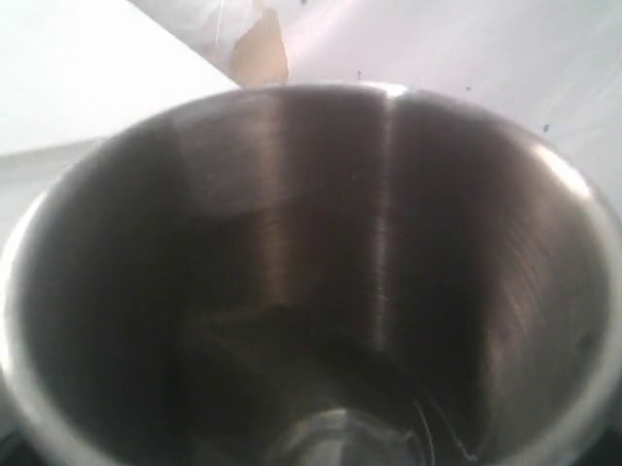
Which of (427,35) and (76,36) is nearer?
(427,35)

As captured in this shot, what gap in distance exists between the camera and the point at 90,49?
0.68 metres

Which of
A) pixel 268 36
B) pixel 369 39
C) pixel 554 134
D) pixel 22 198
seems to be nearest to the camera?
pixel 22 198

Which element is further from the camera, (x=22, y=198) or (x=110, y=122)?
(x=110, y=122)

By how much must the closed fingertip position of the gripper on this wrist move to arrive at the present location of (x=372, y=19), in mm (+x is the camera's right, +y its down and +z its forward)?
(74, -267, 466)

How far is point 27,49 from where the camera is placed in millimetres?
631

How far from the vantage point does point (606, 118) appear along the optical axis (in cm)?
48.8

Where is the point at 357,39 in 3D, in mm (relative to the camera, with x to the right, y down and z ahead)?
(59, -219, 609)

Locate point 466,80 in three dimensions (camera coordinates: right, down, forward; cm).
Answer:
(17.9, -15.1, 55.1)

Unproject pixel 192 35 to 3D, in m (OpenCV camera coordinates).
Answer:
(-0.189, -0.284, 0.776)

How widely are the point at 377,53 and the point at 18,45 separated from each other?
0.47 meters

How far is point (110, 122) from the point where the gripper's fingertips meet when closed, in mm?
535

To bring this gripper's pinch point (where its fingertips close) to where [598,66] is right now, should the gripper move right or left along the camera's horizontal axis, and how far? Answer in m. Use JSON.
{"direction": "right", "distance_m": 0.280}

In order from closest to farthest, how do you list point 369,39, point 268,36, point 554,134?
point 554,134, point 369,39, point 268,36

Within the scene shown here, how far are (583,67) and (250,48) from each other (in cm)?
44.3

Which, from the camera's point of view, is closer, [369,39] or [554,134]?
[554,134]

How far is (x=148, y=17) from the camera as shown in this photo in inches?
31.86

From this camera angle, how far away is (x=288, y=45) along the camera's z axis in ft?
2.22

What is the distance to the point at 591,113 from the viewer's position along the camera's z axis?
49.4 cm

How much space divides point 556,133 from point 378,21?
24.2 centimetres

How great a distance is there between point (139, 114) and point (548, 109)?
1.572ft

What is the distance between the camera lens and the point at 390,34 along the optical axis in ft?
1.91

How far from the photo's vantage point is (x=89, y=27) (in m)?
0.72

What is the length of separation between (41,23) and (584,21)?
0.69 meters

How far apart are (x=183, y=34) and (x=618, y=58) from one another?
61.7cm

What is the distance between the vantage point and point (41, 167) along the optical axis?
487 mm
